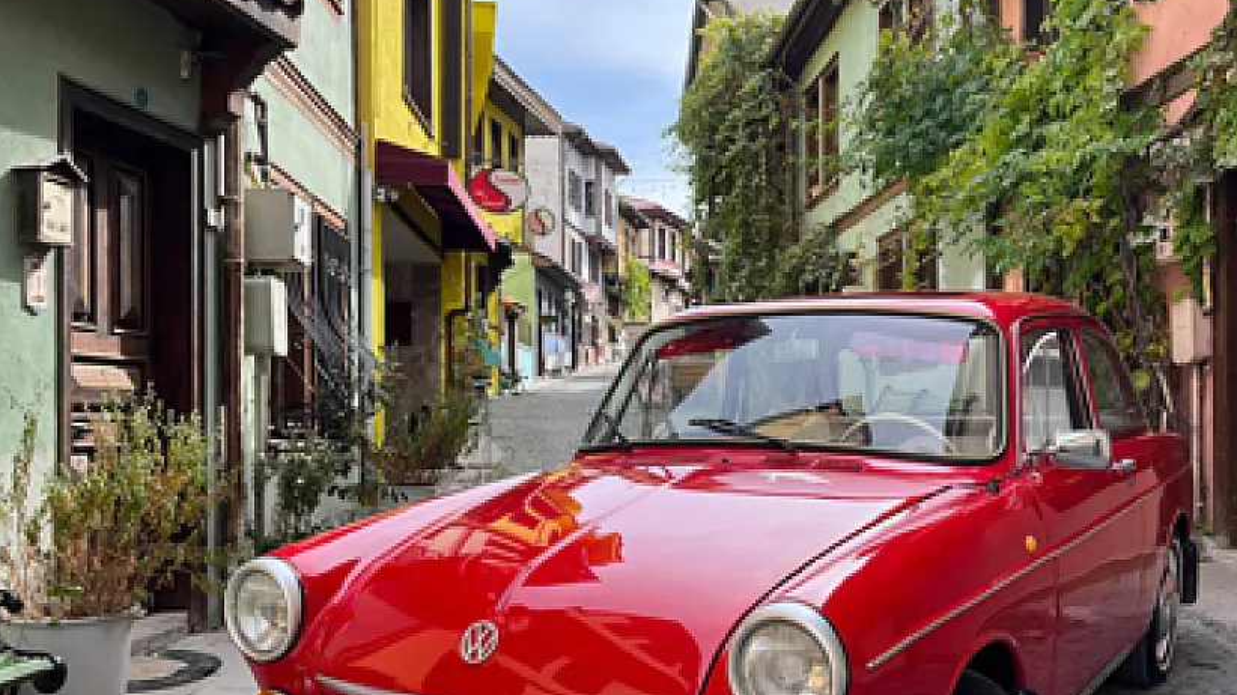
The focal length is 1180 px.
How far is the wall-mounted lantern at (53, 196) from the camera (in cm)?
466.4
